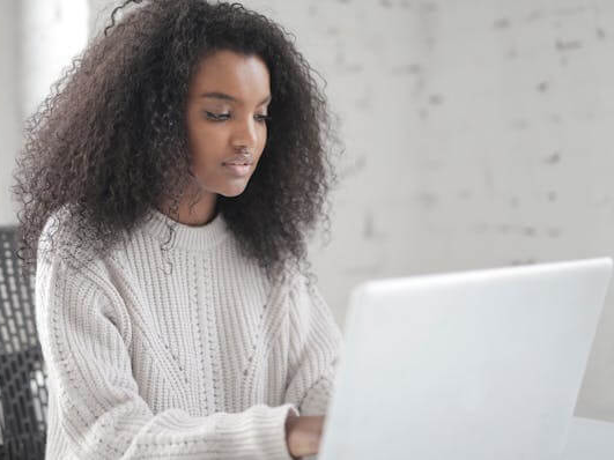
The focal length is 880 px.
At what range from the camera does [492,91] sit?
2592mm

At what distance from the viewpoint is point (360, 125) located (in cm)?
263

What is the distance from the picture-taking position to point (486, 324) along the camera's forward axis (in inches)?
31.4

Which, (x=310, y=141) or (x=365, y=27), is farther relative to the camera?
(x=365, y=27)

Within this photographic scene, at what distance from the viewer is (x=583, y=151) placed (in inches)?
93.4

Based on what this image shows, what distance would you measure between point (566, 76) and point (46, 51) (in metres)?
1.35

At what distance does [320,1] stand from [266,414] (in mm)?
1749

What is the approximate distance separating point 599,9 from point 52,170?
160cm

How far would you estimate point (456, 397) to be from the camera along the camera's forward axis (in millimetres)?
805

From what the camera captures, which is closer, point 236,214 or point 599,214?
point 236,214

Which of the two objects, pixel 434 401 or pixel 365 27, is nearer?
pixel 434 401

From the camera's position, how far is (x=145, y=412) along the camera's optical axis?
111cm

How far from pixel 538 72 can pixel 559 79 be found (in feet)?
0.24

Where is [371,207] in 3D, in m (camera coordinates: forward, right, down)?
(2.68, 0.20, -0.07)

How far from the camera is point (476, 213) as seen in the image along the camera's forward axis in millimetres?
2648

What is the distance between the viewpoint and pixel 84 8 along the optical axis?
2.00 meters

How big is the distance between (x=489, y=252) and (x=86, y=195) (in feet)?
5.34

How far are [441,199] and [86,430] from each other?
1.81 m

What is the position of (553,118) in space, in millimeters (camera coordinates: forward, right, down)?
(2440, 670, -304)

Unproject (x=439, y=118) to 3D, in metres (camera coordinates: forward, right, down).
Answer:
(2.74, 0.41, -0.34)

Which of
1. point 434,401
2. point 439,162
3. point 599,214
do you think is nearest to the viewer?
point 434,401

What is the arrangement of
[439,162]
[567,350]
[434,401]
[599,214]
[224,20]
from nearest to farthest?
[434,401]
[567,350]
[224,20]
[599,214]
[439,162]

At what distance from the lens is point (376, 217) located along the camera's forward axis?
269 cm
